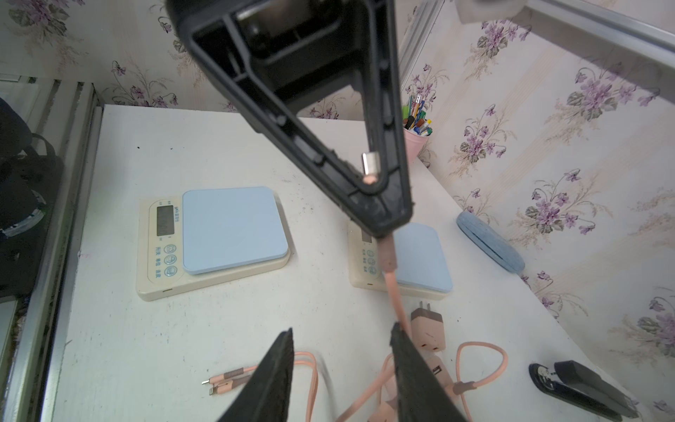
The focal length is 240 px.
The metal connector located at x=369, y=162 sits 7 cm from the gripper's fingertips.
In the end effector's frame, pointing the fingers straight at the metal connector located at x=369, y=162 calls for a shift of 1 cm to the right and 6 cm up.
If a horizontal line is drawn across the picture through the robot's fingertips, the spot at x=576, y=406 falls below it.
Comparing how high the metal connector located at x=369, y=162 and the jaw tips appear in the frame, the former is higher.
